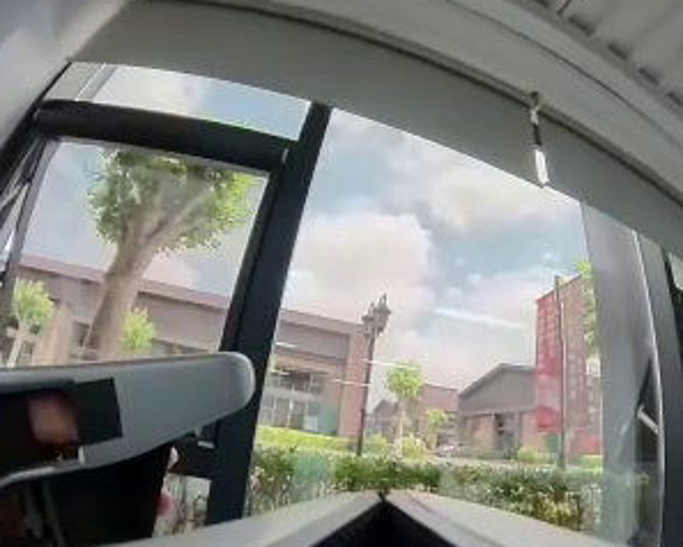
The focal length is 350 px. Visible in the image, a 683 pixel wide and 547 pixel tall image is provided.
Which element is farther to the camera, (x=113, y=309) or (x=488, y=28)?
(x=488, y=28)

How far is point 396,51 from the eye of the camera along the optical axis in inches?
50.31

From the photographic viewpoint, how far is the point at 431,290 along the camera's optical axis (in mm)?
1001

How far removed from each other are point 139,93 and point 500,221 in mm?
1312

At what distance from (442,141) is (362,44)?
1.743 ft

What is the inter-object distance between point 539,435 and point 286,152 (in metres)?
1.197

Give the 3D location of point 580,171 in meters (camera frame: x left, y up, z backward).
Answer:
(-0.996, 0.467, -1.266)

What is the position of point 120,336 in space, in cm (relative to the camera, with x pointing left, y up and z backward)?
(57.6, -14.8, -82.4)

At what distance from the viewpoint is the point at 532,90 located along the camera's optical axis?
1308mm

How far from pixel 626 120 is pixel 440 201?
1154mm

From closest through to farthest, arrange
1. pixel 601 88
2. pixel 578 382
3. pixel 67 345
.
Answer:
pixel 67 345 < pixel 578 382 < pixel 601 88

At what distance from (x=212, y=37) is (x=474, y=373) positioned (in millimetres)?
1422

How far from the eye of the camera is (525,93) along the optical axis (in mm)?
1319

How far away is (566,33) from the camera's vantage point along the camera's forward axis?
1.154 m

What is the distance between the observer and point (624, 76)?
1183 millimetres

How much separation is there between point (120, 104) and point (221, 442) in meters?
1.084

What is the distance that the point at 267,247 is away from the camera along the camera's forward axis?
858mm

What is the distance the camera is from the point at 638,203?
1.319 meters

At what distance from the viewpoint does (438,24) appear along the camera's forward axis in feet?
3.954

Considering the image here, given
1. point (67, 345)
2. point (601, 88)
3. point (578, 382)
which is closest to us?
point (67, 345)

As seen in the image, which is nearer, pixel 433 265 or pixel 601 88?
pixel 433 265

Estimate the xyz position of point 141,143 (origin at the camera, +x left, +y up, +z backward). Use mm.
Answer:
(613, 407, -993)

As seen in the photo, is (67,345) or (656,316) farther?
(656,316)
